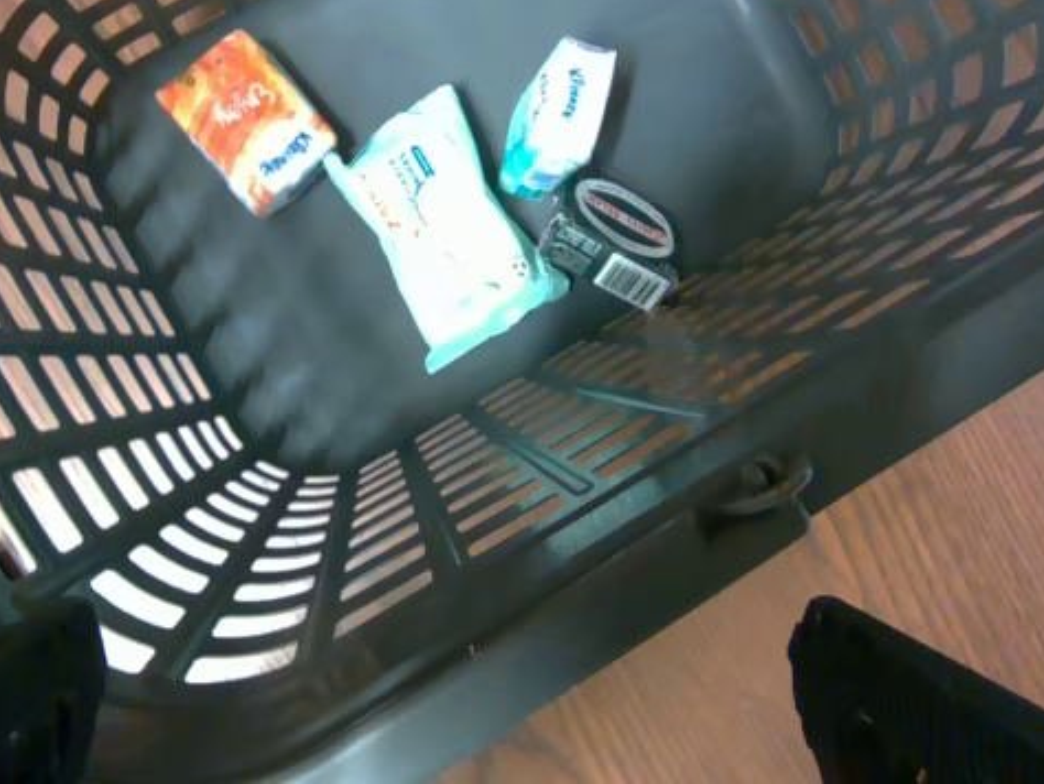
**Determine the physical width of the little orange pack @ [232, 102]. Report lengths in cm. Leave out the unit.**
7.5

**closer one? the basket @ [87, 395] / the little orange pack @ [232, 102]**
basket

